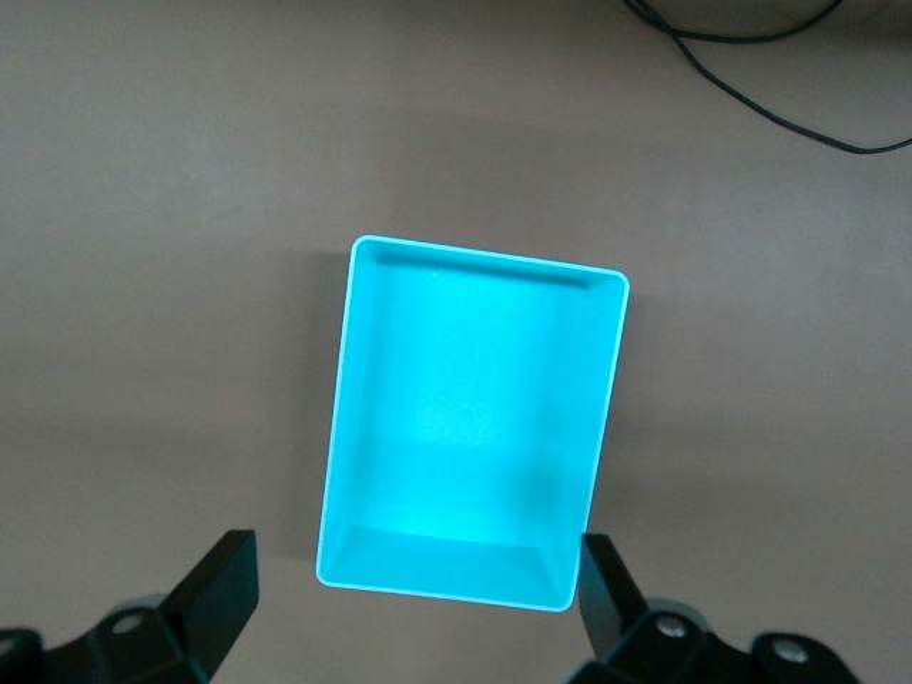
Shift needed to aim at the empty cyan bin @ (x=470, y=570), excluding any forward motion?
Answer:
3 cm to the right, 21 cm down
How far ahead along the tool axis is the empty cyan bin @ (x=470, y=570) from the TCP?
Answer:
36 cm
